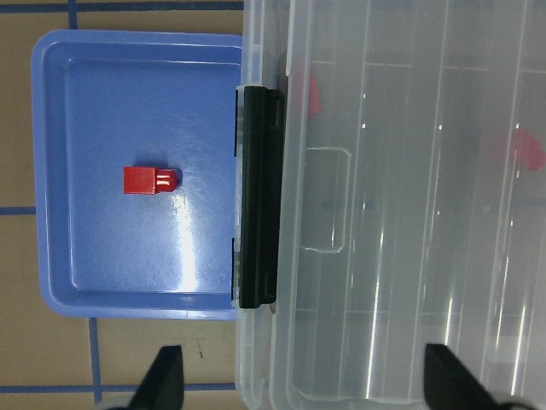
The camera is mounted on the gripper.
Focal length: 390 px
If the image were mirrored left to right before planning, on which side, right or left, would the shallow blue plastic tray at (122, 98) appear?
Right.
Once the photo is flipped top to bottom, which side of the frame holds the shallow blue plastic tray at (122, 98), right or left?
Left.
